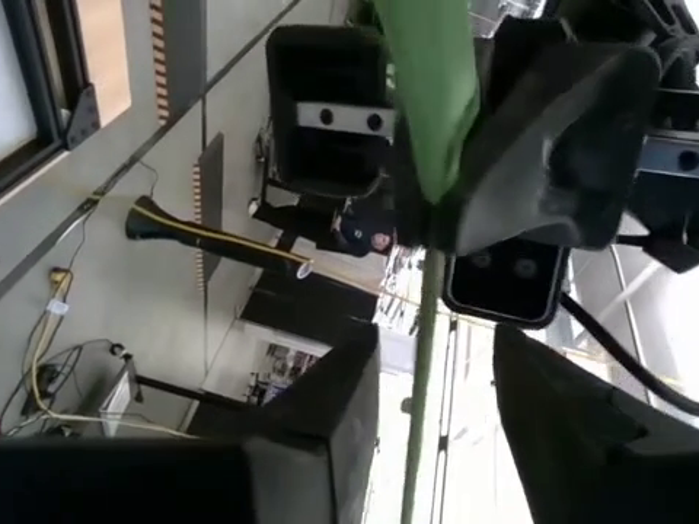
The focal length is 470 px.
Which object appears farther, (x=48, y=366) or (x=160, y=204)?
(x=160, y=204)

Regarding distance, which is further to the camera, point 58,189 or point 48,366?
point 48,366

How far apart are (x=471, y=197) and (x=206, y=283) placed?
479.6 centimetres

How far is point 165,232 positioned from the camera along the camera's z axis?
116.25 inches

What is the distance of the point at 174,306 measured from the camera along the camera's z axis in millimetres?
4140

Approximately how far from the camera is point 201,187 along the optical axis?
398.9 centimetres

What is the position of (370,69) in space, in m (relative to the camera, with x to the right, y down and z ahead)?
(0.008, -0.071, 0.174)

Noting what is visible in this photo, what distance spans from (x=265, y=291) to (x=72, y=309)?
3652 millimetres

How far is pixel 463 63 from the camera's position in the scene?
0.09 meters

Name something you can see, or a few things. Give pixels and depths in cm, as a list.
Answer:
- green leaf [428, 73]: 8.8 cm

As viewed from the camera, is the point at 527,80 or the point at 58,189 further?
the point at 58,189

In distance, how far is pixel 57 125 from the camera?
1.852 ft

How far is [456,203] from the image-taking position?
0.10 metres

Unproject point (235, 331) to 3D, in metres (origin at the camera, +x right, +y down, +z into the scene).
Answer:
(-1.411, 0.865, 6.011)

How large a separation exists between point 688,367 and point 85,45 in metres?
3.79

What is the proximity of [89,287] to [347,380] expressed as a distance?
300.6 cm

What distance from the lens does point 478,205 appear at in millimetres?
101

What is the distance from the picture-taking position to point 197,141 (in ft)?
11.84
